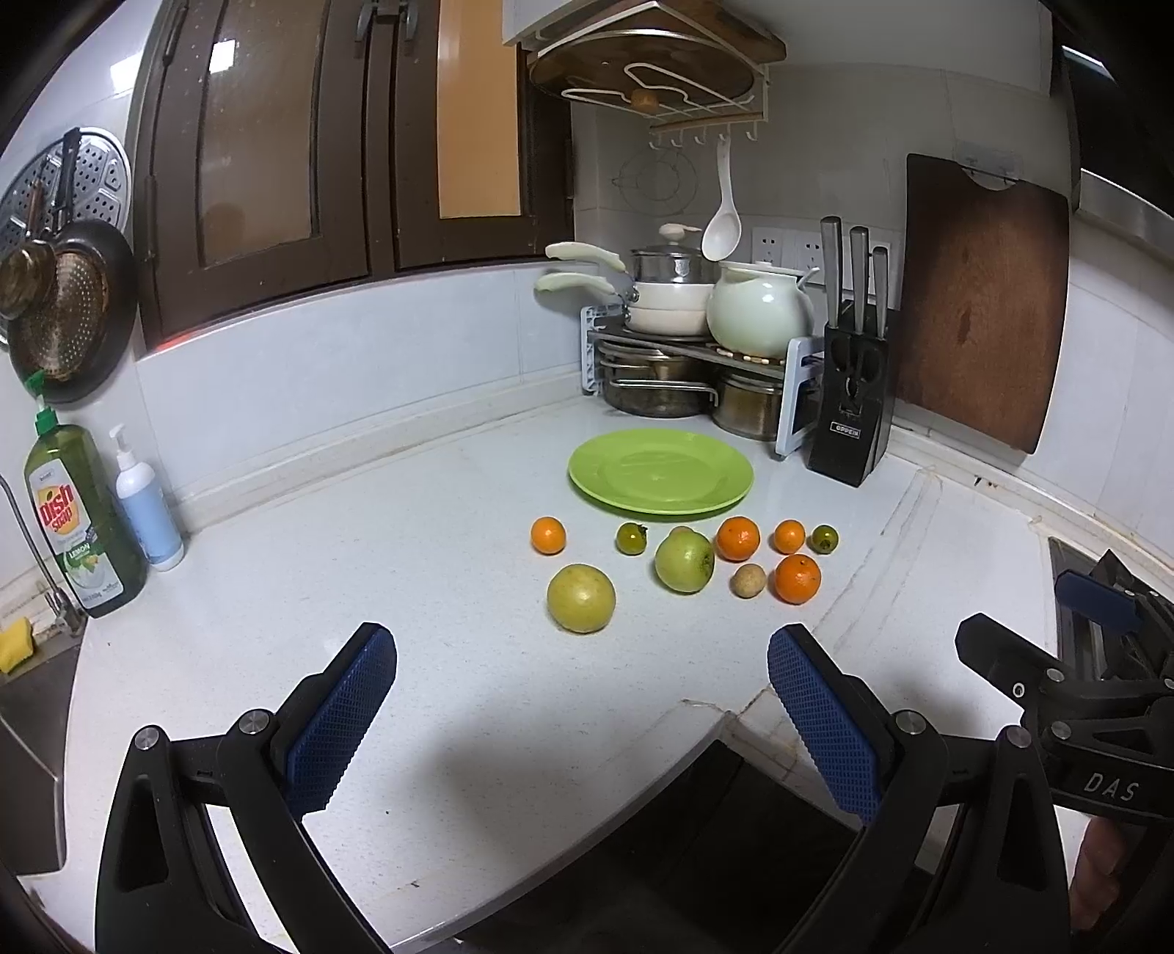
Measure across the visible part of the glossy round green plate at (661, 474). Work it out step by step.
Physical size ~ 21.8 cm
Edges: (568, 462), (752, 482)
Size in pixels = sqrt((752 - 568)**2 + (482 - 462)**2) = 185 px
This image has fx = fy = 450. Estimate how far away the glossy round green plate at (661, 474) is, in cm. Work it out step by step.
Depth = focal length * physical size / size in pixels = 450 * 21.8 / 185 = 53.0 cm
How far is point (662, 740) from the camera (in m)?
0.247
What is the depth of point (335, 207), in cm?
48.2
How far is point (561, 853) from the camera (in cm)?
18.5
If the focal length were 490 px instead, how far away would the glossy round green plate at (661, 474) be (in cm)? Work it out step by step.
Depth = focal length * physical size / size in pixels = 490 * 21.8 / 185 = 57.7 cm
